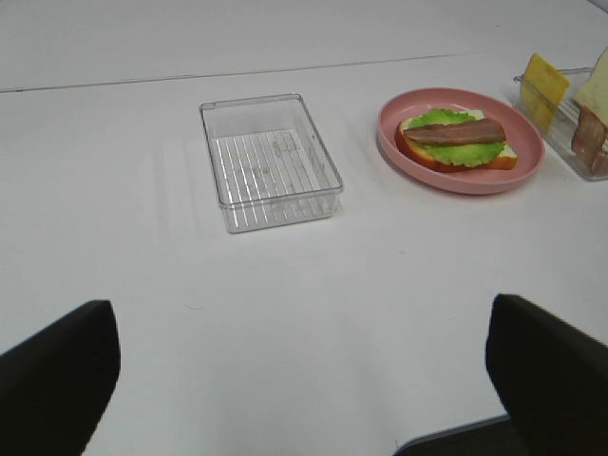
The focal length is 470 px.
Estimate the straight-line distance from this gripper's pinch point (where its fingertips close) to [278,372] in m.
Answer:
0.296

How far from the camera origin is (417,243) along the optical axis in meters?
0.506

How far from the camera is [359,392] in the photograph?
38.7 cm

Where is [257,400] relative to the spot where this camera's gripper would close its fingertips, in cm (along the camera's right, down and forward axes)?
(-3.6, 12.4, 25.8)

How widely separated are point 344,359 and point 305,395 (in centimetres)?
4.7

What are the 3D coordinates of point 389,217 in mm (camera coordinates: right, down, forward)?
(100, 11, 532)

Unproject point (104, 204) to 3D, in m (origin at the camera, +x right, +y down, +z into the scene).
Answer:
(-0.220, -0.003, 0.525)

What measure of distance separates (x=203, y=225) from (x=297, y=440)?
0.242m

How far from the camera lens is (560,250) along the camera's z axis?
50.9 centimetres

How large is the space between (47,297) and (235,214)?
0.190 meters

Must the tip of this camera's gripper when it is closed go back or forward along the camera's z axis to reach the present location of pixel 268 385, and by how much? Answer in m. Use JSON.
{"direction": "forward", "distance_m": 0.267}

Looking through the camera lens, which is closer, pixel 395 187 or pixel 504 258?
pixel 504 258

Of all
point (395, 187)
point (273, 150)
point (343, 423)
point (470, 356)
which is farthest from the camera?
point (273, 150)

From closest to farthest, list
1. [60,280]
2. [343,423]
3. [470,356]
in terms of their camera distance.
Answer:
1. [343,423]
2. [470,356]
3. [60,280]

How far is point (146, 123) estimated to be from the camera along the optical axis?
2.080ft

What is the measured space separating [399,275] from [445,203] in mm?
126

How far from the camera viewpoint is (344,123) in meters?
0.658

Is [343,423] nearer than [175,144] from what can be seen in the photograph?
Yes

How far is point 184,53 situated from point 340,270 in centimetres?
48.8

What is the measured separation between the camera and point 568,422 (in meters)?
0.090

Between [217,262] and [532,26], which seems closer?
[217,262]

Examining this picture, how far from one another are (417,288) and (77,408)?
0.400 meters

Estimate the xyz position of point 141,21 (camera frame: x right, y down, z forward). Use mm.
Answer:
(-287, -331, 841)

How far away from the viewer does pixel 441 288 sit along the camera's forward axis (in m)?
0.466

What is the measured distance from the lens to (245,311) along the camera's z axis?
0.437 metres

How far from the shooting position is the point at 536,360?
100 millimetres

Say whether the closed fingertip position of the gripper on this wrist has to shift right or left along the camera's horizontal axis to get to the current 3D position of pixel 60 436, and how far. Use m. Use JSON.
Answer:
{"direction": "left", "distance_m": 0.048}
